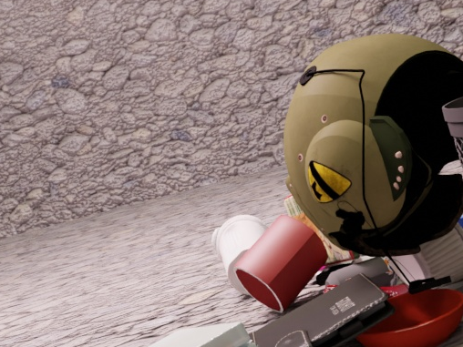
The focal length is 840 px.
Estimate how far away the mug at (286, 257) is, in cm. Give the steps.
Edge pixels: (310, 228), (252, 296)
Actual size parallel to the image plane ≈ 11.9 cm
Size in pixels = sqrt((310 - 252)^2 + (296 - 228)^2) = 89 px
Distance = focal length * actual size / size in pixels = 840 * 11.9 / 89 = 112.3 cm
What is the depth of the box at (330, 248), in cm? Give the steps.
Edge pixels: (283, 200), (351, 262)
Actual size parallel to the image plane ≈ 12.4 cm
Size in pixels = sqrt((351 - 283)^2 + (262 - 200)^2) = 92 px
Distance = focal length * actual size / size in pixels = 840 * 12.4 / 92 = 113.2 cm
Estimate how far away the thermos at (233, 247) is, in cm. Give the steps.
Edge pixels: (254, 215), (235, 288)
Actual size parallel to the image plane ≈ 11.8 cm
Size in pixels = sqrt((254 - 235)^2 + (288 - 215)^2) = 75 px
Distance = focal length * actual size / size in pixels = 840 * 11.8 / 75 = 132.2 cm
